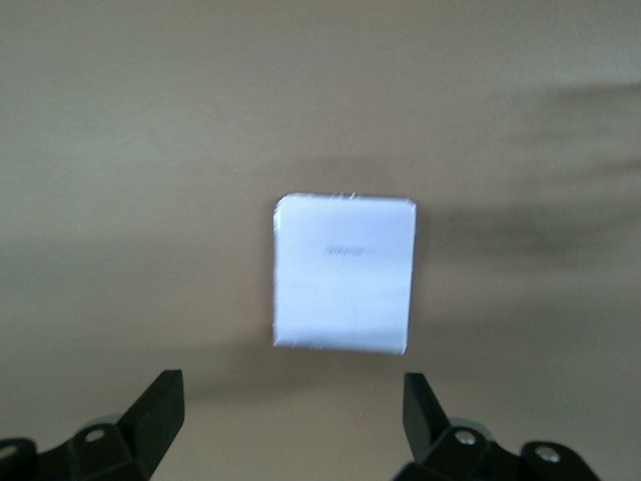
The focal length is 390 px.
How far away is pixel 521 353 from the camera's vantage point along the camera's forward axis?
0.783 ft

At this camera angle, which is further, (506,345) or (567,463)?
(506,345)

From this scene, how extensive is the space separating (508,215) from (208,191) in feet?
0.575

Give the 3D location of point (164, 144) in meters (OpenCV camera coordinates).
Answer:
(-0.091, -0.056, 0.221)

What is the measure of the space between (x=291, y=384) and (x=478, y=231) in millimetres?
147

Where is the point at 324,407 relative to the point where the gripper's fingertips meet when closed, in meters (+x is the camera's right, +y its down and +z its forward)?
(0.011, 0.045, 0.082)

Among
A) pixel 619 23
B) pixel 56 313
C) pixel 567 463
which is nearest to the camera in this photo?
pixel 567 463

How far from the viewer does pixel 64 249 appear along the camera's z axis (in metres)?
0.231

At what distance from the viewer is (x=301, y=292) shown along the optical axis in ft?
0.745

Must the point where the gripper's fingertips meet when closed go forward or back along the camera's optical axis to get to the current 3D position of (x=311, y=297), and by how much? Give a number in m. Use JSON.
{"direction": "forward", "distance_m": 0.064}

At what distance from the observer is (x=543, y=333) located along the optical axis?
23.6 cm

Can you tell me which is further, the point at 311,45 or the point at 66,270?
the point at 66,270

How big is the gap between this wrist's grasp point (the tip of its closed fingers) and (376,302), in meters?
0.079

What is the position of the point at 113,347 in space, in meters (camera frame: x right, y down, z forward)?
(-0.131, 0.066, 0.241)

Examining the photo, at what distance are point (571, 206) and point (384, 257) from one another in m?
0.114

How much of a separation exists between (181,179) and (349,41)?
4.80 inches

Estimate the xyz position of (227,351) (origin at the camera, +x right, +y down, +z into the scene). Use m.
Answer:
(-0.059, 0.068, 0.241)

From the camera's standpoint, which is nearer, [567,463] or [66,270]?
[567,463]

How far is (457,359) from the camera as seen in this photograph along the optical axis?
24.0 centimetres

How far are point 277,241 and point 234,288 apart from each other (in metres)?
0.041

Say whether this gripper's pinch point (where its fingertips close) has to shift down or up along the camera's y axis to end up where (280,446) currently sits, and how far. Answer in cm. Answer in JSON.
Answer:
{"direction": "down", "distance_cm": 7.3}

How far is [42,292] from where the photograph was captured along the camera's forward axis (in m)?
0.236

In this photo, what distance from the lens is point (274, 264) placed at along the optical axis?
0.230 m

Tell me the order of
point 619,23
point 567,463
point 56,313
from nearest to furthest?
point 567,463
point 619,23
point 56,313

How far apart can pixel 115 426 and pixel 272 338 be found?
0.131m

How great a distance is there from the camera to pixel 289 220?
22.1 cm

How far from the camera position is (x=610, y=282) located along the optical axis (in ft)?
0.758
